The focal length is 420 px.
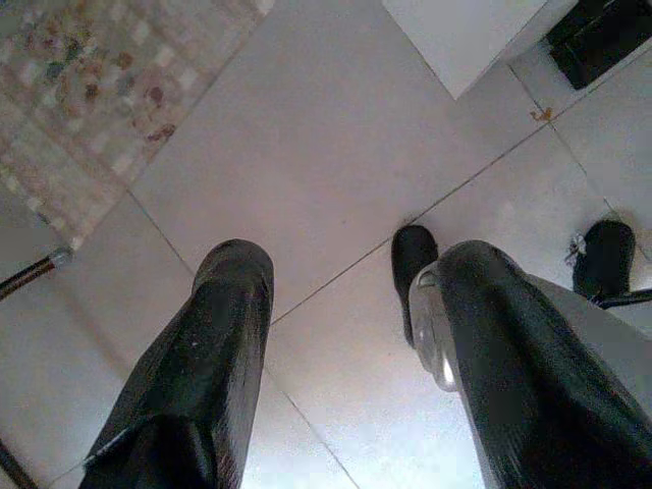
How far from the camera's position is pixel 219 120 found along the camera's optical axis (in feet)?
2.036

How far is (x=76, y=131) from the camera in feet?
2.126

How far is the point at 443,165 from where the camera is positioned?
59.4 centimetres

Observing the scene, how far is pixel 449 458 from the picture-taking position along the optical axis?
0.653m

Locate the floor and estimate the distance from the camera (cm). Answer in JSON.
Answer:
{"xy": [307, 173], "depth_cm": 61.5}

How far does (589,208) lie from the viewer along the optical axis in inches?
22.95

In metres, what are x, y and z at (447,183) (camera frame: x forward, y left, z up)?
(0.597, -0.169, 0.086)

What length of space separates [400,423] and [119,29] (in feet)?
2.425

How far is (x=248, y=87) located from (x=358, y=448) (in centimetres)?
58.7

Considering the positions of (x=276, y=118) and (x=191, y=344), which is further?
(x=276, y=118)

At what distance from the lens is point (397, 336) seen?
63.5cm

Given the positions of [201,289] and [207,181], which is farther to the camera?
[207,181]

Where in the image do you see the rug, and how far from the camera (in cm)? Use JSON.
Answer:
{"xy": [92, 92], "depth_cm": 63.5}

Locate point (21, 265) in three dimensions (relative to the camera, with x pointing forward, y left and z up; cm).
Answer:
(68.9, 51.5, -3.7)

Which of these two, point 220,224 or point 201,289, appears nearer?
point 201,289

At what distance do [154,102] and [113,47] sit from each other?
100 millimetres

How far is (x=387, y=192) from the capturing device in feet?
1.994

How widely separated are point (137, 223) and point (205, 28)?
315 mm

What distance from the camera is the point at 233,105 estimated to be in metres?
0.614
